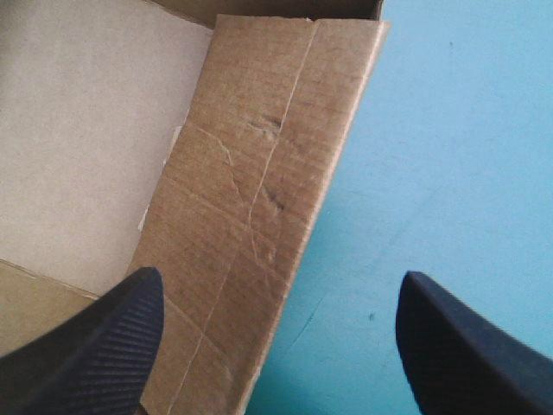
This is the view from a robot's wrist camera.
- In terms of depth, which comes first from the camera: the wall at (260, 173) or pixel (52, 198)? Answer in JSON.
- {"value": "wall at (260, 173)"}
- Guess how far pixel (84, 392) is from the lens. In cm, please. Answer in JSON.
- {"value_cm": 8}
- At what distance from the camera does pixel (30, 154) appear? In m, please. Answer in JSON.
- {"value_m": 0.26}
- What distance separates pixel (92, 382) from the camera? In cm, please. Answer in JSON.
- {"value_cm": 8}
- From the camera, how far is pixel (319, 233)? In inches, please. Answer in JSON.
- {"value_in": 10}
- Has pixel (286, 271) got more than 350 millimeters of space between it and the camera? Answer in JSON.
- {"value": false}
